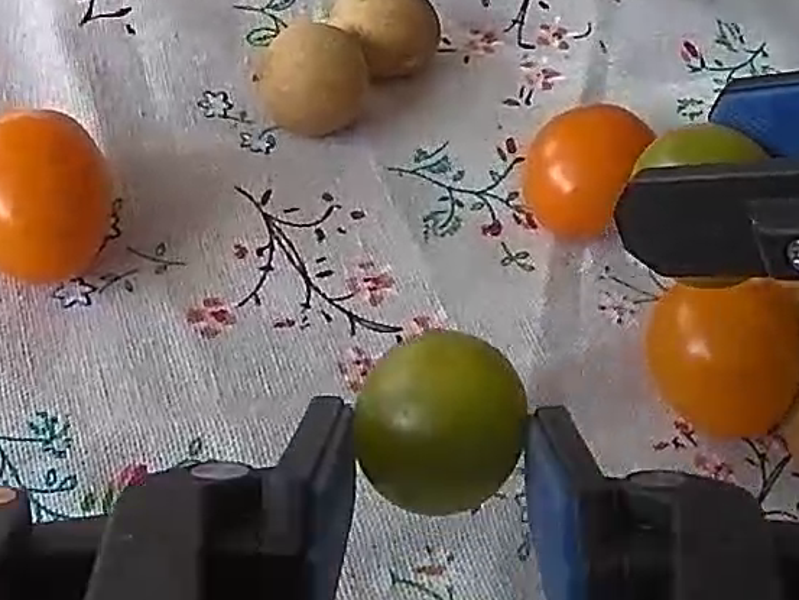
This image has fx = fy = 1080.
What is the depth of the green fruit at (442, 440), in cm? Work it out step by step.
Actual size ≈ 2.6 cm
Edges: (442, 331), (442, 515)
Apparent size = 515 - 331 = 184 px
Distance from the camera = focal length · actual size / apparent size = 1080 · 2.6 / 184 = 15.3 cm
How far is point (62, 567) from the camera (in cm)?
9.2
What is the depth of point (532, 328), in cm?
22.9
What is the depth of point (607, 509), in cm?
10.5
